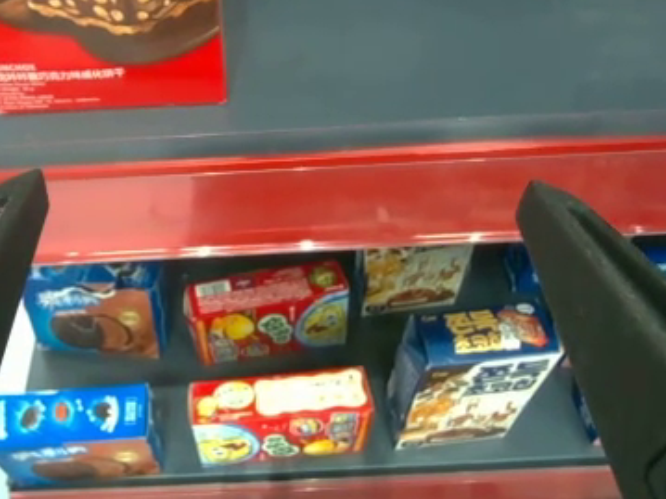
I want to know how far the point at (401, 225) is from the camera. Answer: 9.6 in
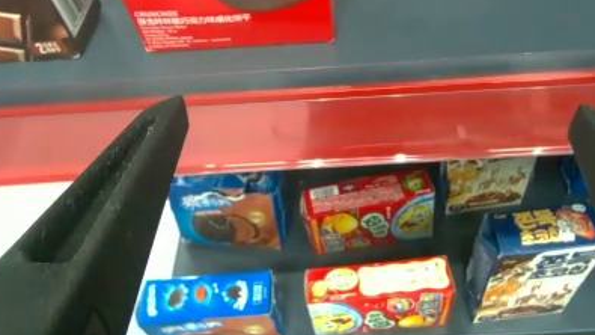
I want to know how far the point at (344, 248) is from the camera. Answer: 23.2 in
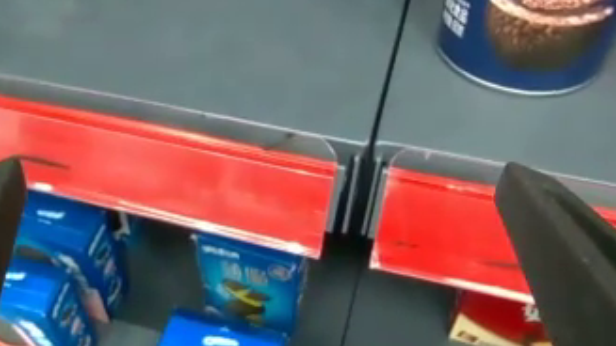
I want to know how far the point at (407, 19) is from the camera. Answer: 11.7 in
